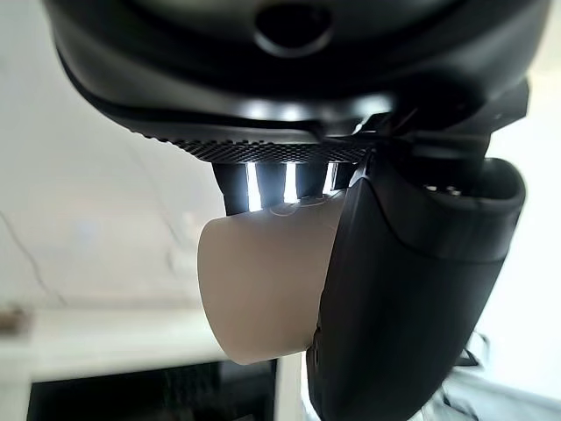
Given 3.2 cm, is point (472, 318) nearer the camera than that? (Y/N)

N

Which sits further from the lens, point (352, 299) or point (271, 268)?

Point (271, 268) lies farther out.

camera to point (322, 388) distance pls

Depth: 8.9 cm.

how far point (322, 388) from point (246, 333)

~3.7 cm

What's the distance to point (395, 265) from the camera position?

6.2 cm, roughly.

